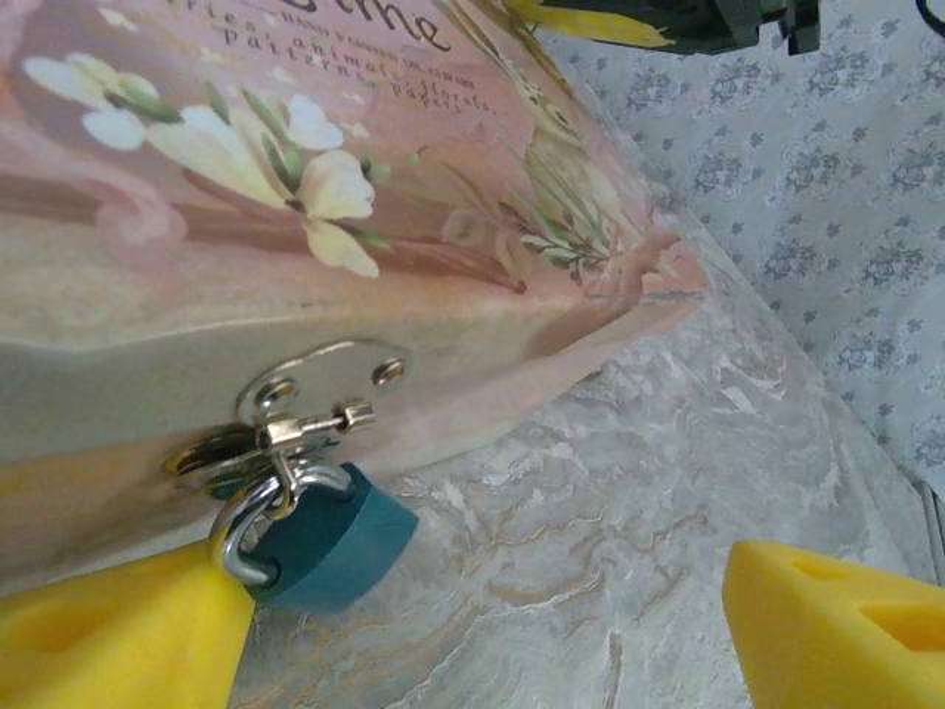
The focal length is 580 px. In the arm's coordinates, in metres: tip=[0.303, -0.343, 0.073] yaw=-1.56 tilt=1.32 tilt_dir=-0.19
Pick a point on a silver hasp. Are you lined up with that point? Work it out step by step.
Silver hasp: pixel (303, 406)
Going straight down, the gripper lands at: (330, 664)
Gap right in the picture ≈ -0.039 m
Gap up in the picture ≈ 0.005 m
Picture right, in the arm's axes = (cos(yaw), sin(yaw)) = (cos(-1.56), sin(-1.56)) = (0.011, -1.000)
Picture up, in the arm's axes = (-sin(yaw), cos(yaw)) = (1.000, 0.011)
Move = gap right · picture right + gap up · picture up = -0.039 · (0.011, -1.000) + 0.005 · (1.000, 0.011) = (0.005, 0.039) m
Target = tip + move = (0.303, -0.343) + (0.005, 0.039) = (0.308, -0.304) m
Length of the move = √(0.005² + 0.039²) = 0.039 m
Lined up (within 0.02 m)? 0.039 ≥ 0.02, so no
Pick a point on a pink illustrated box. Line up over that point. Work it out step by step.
Pink illustrated box: pixel (296, 192)
Going straight down, the gripper lands at: (330, 664)
Gap right in the picture ≈ -0.053 m
Gap up in the picture ≈ 0.020 m
Picture right, in the arm's axes = (cos(yaw), sin(yaw)) = (cos(-1.56), sin(-1.56)) = (0.011, -1.000)
Picture up, in the arm's axes = (-sin(yaw), cos(yaw)) = (1.000, 0.011)
Move = gap right · picture right + gap up · picture up = -0.053 · (0.011, -1.000) + 0.020 · (1.000, 0.011) = (0.019, 0.053) m
Target = tip + move = (0.303, -0.343) + (0.019, 0.053) = (0.322, -0.290) m
Length of the move = √(0.019² + 0.053²) = 0.056 m
Lined up already (within 0.02 m)? 0.056 ≥ 0.02, so no
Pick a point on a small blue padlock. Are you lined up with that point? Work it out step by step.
Small blue padlock: pixel (332, 533)
Going straight down, the gripper lands at: (330, 664)
Gap right in the picture ≈ -0.024 m
Gap up in the picture ≈ 0.002 m
Picture right, in the arm's axes = (cos(yaw), sin(yaw)) = (cos(-1.56), sin(-1.56)) = (0.011, -1.000)
Picture up, in the arm's axes = (-sin(yaw), cos(yaw)) = (1.000, 0.011)
Move = gap right · picture right + gap up · picture up = -0.024 · (0.011, -1.000) + 0.002 · (1.000, 0.011) = (0.002, 0.024) m
Target = tip + move = (0.303, -0.343) + (0.002, 0.024) = (0.305, -0.319) m
Length of the move = √(0.002² + 0.024²) = 0.024 m
Lined up (within 0.02 m)? 0.024 ≥ 0.02, so no
